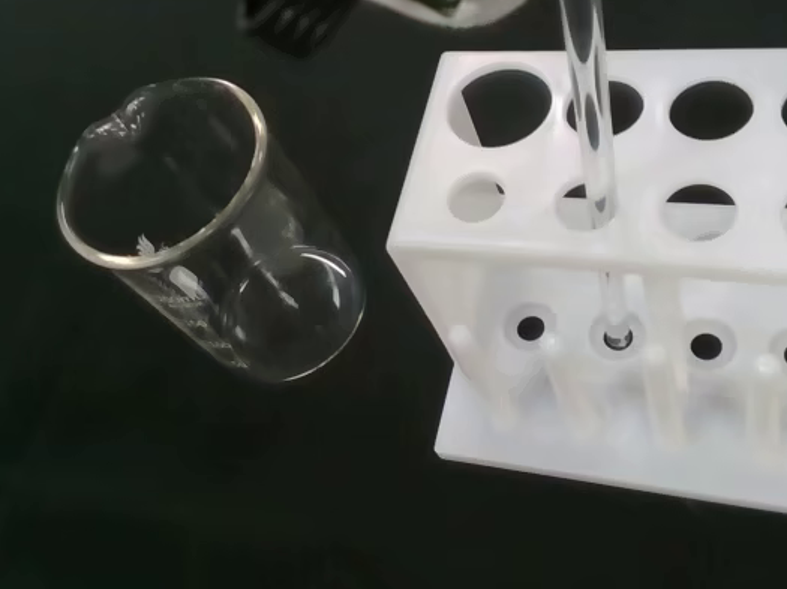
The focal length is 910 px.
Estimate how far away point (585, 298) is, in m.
0.319
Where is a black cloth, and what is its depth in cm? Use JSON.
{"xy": [128, 465], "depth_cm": 33.4}
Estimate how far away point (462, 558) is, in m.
0.287
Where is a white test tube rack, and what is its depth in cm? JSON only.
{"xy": [768, 382], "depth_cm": 24.0}
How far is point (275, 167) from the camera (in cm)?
27.7
